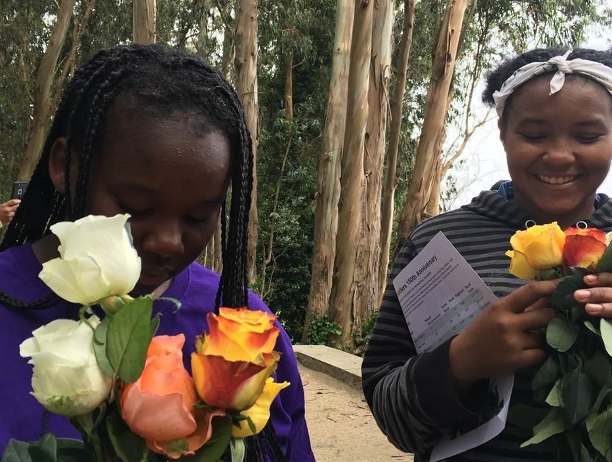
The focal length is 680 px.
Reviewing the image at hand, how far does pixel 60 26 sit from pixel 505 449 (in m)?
12.8

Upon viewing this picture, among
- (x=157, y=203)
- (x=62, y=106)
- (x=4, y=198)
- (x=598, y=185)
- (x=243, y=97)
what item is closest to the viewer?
(x=157, y=203)

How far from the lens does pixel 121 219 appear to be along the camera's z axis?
2.46 ft

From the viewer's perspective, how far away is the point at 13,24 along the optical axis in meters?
17.7

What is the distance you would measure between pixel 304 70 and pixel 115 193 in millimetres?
16114

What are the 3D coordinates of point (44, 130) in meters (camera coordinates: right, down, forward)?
(-5.12, -1.98, 13.30)

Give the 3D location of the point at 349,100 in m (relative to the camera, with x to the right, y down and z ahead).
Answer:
(0.60, -1.79, 9.33)

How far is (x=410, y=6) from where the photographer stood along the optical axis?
12235 millimetres

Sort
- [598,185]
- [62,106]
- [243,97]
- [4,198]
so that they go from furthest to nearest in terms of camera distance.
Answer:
[4,198], [243,97], [598,185], [62,106]

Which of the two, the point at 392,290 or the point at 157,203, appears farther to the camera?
the point at 392,290

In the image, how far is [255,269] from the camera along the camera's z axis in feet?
46.3

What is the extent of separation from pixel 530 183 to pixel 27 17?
18.8m

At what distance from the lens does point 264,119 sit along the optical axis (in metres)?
17.0

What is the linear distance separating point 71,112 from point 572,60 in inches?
42.0

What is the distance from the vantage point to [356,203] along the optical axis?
934cm

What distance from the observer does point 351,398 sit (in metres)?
5.53

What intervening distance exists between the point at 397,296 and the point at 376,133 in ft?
26.2

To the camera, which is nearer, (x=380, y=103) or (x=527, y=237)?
(x=527, y=237)

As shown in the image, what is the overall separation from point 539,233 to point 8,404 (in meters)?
0.89

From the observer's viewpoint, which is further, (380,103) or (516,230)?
(380,103)

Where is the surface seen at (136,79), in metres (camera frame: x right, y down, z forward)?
(-0.30, -0.26, 1.18)

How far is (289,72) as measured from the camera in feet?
53.0

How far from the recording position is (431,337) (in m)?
1.49
